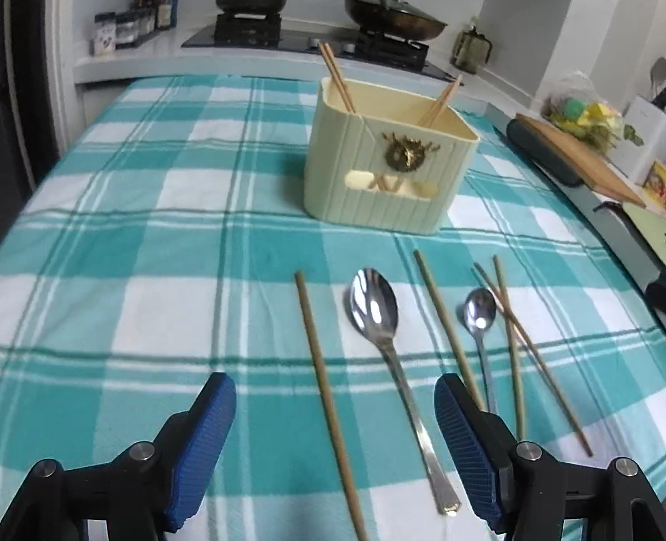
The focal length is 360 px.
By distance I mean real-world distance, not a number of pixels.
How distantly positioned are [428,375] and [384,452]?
0.242ft

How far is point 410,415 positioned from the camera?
0.761 ft

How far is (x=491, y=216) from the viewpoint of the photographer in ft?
1.514

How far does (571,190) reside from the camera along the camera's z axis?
56.2 centimetres

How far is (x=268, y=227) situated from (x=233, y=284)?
0.081 metres

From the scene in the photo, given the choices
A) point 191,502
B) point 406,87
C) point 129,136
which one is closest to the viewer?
point 191,502

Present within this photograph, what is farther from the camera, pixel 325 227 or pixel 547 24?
pixel 547 24

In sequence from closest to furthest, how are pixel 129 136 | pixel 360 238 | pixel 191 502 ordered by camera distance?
pixel 191 502, pixel 360 238, pixel 129 136

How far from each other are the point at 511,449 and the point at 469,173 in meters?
0.546

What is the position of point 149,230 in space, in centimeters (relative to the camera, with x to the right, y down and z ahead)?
(-17.5, -3.9, 31.2)

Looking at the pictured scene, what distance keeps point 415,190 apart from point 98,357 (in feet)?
1.053

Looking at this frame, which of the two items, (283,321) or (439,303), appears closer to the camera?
(283,321)

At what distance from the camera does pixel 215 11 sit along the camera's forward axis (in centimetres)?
97.0

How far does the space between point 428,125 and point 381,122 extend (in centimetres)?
13.3

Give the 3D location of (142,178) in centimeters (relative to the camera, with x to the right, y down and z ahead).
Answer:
(-22.1, -11.0, 37.0)

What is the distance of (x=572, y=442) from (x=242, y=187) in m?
0.418

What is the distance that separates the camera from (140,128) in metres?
0.465

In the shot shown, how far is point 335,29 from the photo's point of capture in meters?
1.087

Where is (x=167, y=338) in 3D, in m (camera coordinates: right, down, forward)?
(-0.120, 0.048, 0.239)

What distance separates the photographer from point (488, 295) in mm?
306

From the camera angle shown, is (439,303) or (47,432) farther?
(439,303)

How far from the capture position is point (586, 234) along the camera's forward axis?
0.511 meters

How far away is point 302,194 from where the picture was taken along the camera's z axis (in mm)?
399
